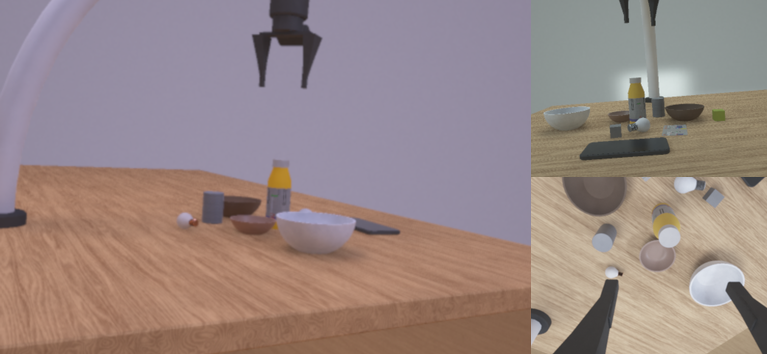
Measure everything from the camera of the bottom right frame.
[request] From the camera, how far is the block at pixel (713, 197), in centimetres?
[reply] 31.4 centimetres
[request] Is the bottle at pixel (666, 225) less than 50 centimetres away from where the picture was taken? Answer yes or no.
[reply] Yes
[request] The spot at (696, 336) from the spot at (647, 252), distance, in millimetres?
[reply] 334 millimetres
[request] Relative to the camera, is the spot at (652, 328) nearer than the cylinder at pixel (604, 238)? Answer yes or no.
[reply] No
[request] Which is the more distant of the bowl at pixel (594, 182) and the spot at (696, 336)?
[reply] The spot at (696, 336)
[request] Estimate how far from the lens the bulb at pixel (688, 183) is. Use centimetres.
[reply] 29.3 centimetres
